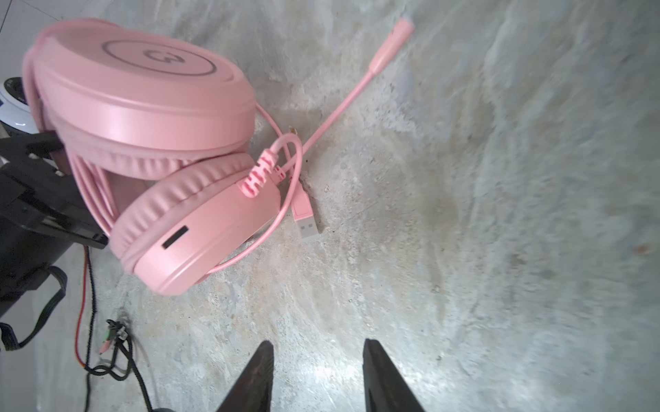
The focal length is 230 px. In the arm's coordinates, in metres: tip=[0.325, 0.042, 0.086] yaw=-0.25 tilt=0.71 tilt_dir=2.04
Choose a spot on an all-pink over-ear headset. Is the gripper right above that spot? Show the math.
All-pink over-ear headset: pixel (147, 106)
Going straight down, the gripper lands at: (368, 304)
Offset right in the image: about -0.066 m
Offset up in the image: about 0.099 m
Image right, in the arm's axes = (cos(yaw), sin(yaw)) = (cos(-0.25), sin(-0.25)) = (0.969, -0.247)
Image up, in the arm's axes = (-sin(yaw), cos(yaw)) = (0.247, 0.969)
Move = offset right * image right + offset up * image up = -0.066 * (0.969, -0.247) + 0.099 * (0.247, 0.969) = (-0.040, 0.112) m
Goal = tip + move = (0.325, 0.042) + (-0.040, 0.112) = (0.285, 0.154) m
Length of the move = sqrt((-0.040)^2 + 0.112^2) = 0.119 m
Lined up (within 0.02 m)? 0.119 >= 0.02, so no
